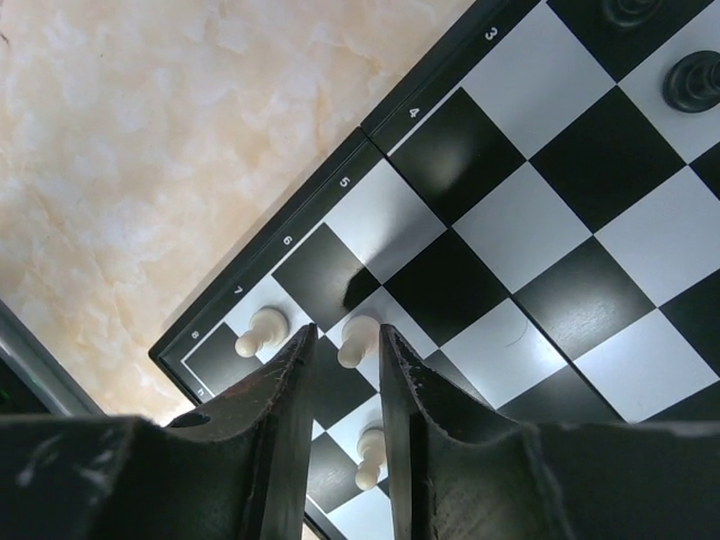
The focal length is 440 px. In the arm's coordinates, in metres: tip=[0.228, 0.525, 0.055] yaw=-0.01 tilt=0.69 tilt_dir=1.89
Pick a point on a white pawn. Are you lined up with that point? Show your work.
White pawn: pixel (358, 339)
Spot straight below the gripper: (360, 318)
Offset right in the picture ≈ 0.001 m
Offset up in the picture ≈ -0.006 m
Picture right, in the arm's axes = (cos(yaw), sin(yaw)) = (cos(-0.01), sin(-0.01)) = (1.000, -0.010)
Picture up, in the arm's axes = (-sin(yaw), cos(yaw)) = (0.010, 1.000)
Move = offset right · picture right + offset up · picture up = 0.001 · (1.000, -0.010) + (-0.006) · (0.010, 1.000) = (0.001, -0.006) m
New position = tip + move = (0.228, 0.525) + (0.001, -0.006) = (0.229, 0.519) m
Distance to move = √(0.001² + (-0.006)²) = 0.006 m
Lined up (within 0.02 m)? 0.006 < 0.02, so yes
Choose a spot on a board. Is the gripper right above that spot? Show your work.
Board: pixel (540, 225)
Spot straight below the gripper: (360, 318)
Offset right in the picture ≈ 0.060 m
Offset up in the picture ≈ 0.037 m
Picture right, in the arm's axes = (cos(yaw), sin(yaw)) = (cos(-0.01), sin(-0.01)) = (1.000, -0.010)
Picture up, in the arm's axes = (-sin(yaw), cos(yaw)) = (0.010, 1.000)
Move = offset right · picture right + offset up · picture up = 0.060 · (1.000, -0.010) + 0.037 · (0.010, 1.000) = (0.060, 0.036) m
New position = tip + move = (0.228, 0.525) + (0.060, 0.036) = (0.288, 0.561) m
Distance to move = √(0.060² + 0.036²) = 0.070 m
Lined up (within 0.02 m)? 0.070 ≥ 0.02, so no
